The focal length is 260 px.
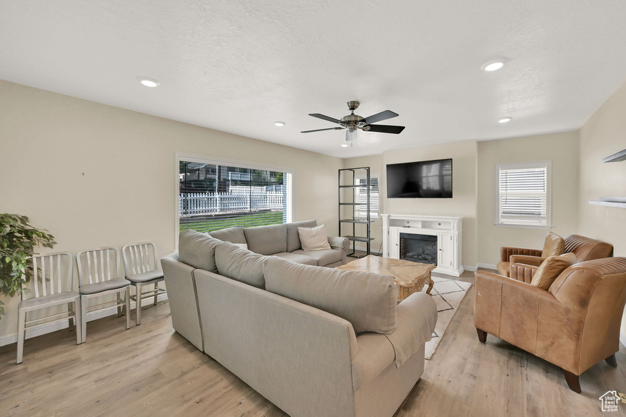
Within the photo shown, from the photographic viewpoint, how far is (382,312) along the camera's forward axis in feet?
4.27

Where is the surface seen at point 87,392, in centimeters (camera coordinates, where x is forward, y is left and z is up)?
(188, 161, -131)

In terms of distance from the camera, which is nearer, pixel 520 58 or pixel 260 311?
pixel 260 311

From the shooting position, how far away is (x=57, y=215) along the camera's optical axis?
109 inches

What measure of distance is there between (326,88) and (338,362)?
91.7 inches

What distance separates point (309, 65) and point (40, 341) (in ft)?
11.9

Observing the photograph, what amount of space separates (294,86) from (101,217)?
2651 millimetres

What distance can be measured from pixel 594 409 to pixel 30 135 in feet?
16.7

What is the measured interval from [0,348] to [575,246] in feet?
19.5

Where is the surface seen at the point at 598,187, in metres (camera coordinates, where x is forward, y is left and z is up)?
(3.19, -3.46, 0.26)

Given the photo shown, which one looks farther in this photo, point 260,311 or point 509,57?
point 509,57

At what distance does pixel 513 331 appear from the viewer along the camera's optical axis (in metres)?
2.14

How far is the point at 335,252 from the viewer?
4.47 meters

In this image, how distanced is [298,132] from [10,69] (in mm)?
3080

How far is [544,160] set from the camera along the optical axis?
4.43 meters

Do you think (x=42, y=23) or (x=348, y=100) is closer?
(x=42, y=23)

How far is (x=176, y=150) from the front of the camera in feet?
12.1

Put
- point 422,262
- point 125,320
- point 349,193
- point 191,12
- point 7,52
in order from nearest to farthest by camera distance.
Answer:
point 191,12, point 7,52, point 125,320, point 422,262, point 349,193

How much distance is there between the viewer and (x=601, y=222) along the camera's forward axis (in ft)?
10.0

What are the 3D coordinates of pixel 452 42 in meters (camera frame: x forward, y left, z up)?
(1.82, -0.97, 1.15)

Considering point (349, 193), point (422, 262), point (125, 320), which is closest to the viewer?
point (125, 320)

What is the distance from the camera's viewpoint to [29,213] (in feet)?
8.51

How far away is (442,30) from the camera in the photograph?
1699mm
